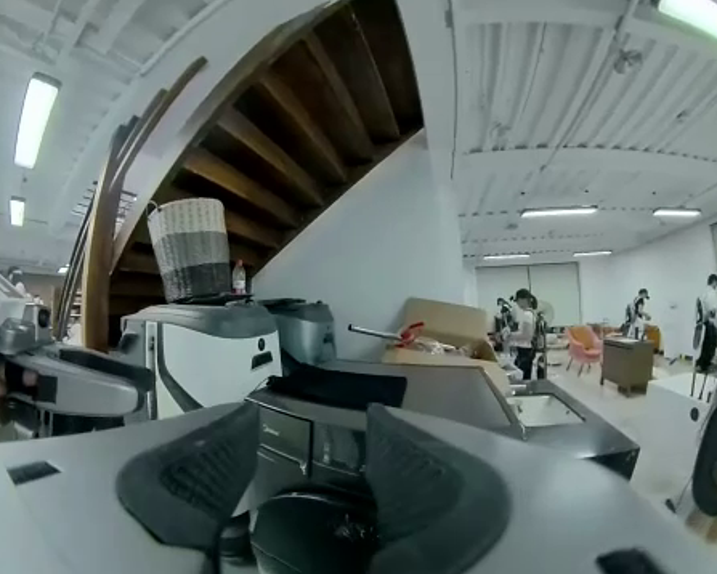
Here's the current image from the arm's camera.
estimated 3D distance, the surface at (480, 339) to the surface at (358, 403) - 132.7 cm
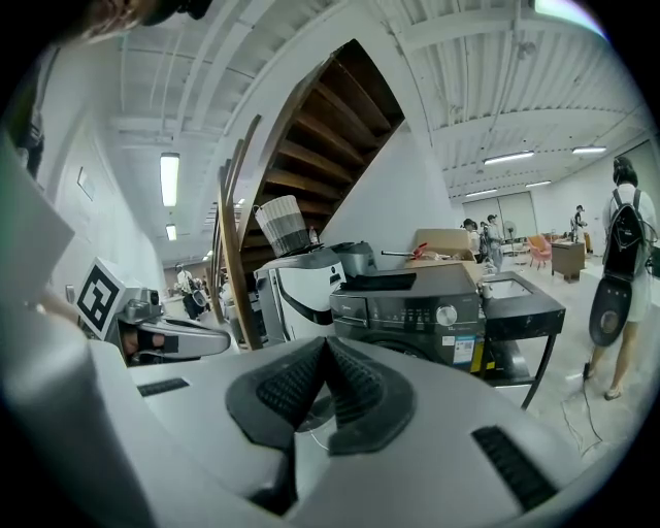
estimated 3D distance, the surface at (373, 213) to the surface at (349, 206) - 38.1 cm
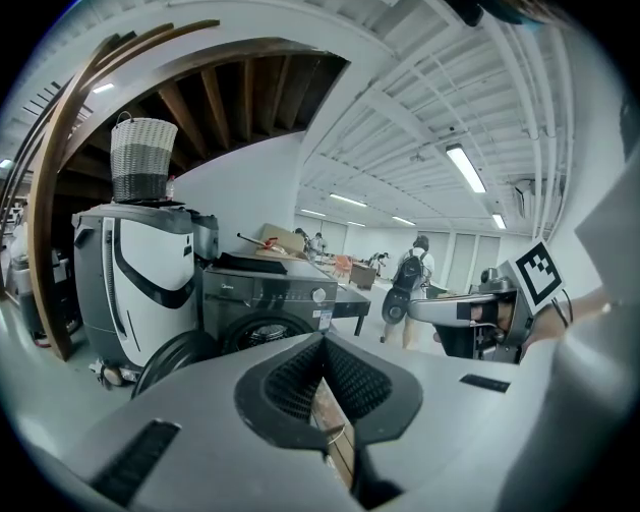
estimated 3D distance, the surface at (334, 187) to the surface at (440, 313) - 438.3 cm
